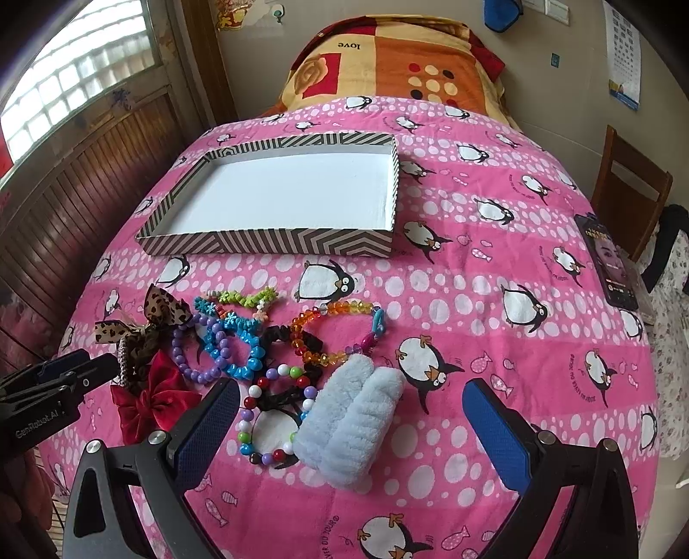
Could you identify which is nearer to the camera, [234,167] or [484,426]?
[484,426]

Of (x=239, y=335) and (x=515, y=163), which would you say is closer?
(x=239, y=335)

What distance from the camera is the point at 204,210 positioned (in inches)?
12.84

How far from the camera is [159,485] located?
0.043 m

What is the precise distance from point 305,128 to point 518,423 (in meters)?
0.522

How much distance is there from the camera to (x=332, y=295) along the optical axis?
0.233 meters

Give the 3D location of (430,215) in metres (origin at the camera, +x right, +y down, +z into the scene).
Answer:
(0.096, -0.103, 0.281)

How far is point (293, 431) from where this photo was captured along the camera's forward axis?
174 millimetres

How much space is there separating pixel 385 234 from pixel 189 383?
8.49 inches

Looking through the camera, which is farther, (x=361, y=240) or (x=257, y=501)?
(x=361, y=240)

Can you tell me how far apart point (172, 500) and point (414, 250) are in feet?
0.855

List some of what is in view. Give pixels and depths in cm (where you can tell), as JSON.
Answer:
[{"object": "pink penguin blanket", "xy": [473, 267], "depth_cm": 23.9}, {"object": "orange blanket", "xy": [413, 65]}, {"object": "pale blue fluffy band", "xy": [357, 413]}]

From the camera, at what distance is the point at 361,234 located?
22.5 cm

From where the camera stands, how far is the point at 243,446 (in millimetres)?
163

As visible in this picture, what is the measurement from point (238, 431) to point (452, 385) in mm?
165

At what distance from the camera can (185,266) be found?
0.272m

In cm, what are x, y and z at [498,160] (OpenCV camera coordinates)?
(24.1, -23.2, 32.8)

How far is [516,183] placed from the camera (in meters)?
0.303
